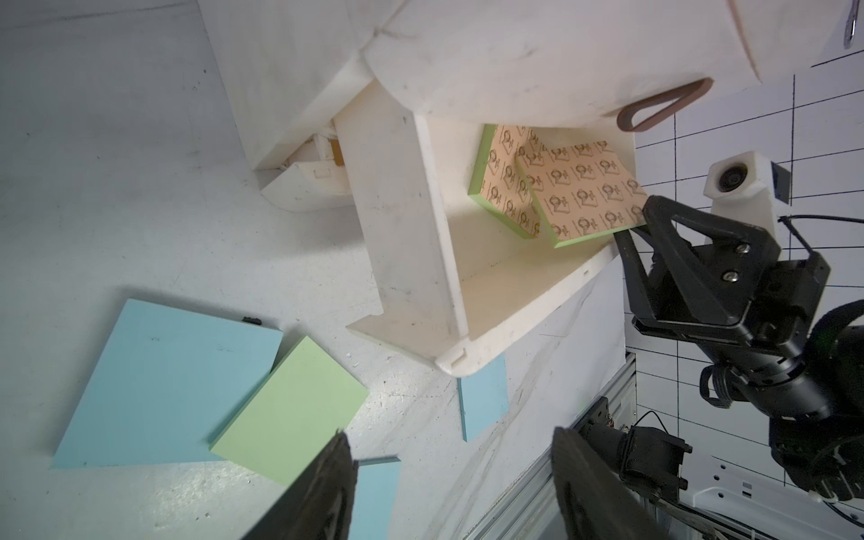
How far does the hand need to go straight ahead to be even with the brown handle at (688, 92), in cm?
9.3

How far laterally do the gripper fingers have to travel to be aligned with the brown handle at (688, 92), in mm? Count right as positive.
+108

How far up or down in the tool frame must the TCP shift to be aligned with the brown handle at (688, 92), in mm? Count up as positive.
+94

